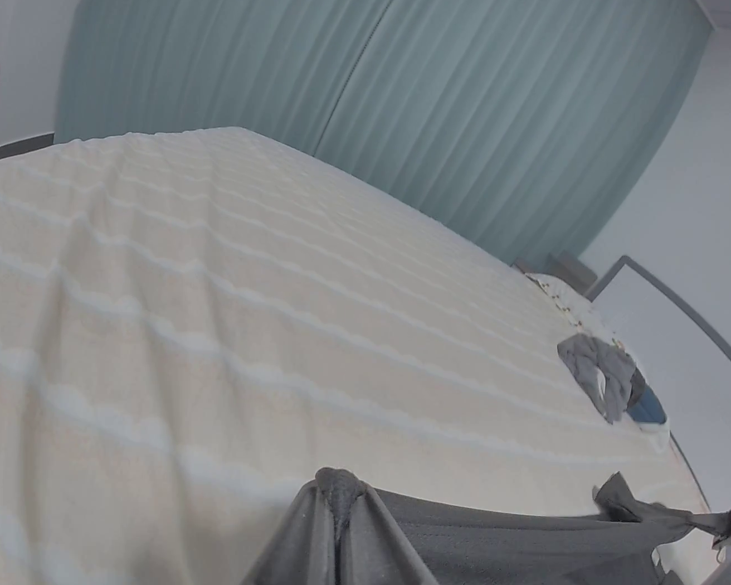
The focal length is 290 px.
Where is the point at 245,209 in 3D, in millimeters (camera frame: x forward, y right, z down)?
(384, -165, -120)

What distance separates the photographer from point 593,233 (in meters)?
1.654

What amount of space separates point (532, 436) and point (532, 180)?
1583 mm

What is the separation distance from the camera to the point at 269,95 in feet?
3.875

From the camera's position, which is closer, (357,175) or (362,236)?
(362,236)

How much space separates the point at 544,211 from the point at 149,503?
195.9cm

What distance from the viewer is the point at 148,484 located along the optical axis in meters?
0.093

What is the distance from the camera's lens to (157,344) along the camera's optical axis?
0.154 m

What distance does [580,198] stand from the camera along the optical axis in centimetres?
152.7

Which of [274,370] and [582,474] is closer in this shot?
[274,370]

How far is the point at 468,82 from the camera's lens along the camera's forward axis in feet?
3.914

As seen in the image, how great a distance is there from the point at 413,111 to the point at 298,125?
0.528 metres

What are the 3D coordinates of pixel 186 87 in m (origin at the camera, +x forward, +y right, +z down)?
(1.117, -0.827, -1.040)

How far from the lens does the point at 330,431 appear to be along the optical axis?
175mm

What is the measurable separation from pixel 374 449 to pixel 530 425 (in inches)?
9.61

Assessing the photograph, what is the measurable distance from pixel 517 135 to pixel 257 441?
171.2 cm

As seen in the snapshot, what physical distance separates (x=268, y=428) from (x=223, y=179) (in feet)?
1.439

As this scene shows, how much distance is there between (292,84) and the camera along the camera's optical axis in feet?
3.818

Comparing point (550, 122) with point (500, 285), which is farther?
point (550, 122)

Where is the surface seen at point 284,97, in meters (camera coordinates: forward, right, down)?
(1.194, -0.348, -0.910)

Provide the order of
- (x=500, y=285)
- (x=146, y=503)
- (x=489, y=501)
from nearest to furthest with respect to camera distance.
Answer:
(x=146, y=503)
(x=489, y=501)
(x=500, y=285)

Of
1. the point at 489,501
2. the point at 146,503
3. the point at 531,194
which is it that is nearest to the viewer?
the point at 146,503

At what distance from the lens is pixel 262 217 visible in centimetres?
38.5
